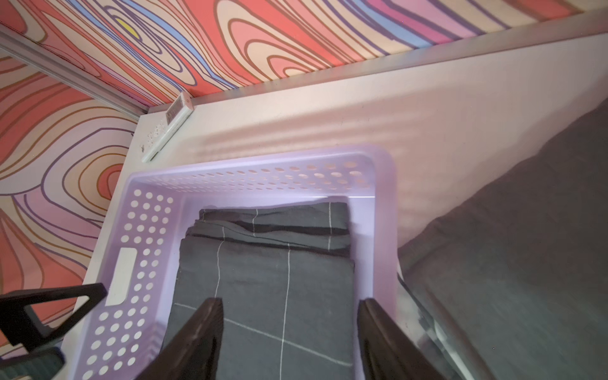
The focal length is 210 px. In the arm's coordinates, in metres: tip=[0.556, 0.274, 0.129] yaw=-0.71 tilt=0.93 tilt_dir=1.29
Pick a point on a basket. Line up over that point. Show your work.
Basket: at (349, 174)
Spot straight below the gripper: (353, 295)
Gap right in the image ≈ 0.014 m
Gap up in the image ≈ 0.081 m
Image right, in the arm's axes = (cos(yaw), sin(yaw)) = (cos(-0.71), sin(-0.71)) = (0.758, -0.652)
Image up, in the arm's axes = (-sin(yaw), cos(yaw)) = (0.652, 0.758)
Move = gap right × image right + gap up × image up = 0.014 × (0.758, -0.652) + 0.081 × (0.652, 0.758) = (0.063, 0.052) m
Target = tip + move = (0.556, 0.274) + (0.063, 0.052) = (0.619, 0.326) m
Distance to move = √(0.063² + 0.052²) = 0.082 m
Lined up already (within 0.02 m)? 0.082 ≥ 0.02, so no
